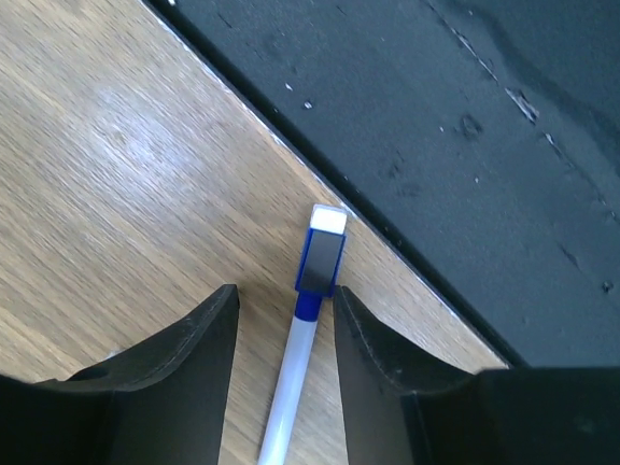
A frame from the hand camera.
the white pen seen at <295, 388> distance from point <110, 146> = 109mm
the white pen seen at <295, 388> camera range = 157mm
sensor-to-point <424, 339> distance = 161mm
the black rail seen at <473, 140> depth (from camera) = 149mm
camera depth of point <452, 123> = 148mm
